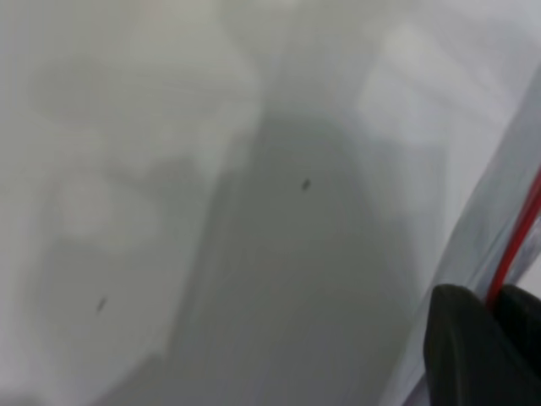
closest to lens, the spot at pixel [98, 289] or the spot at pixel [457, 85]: the spot at pixel [98, 289]
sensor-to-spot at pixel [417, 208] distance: 37 cm
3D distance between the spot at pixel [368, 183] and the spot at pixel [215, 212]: 12 cm
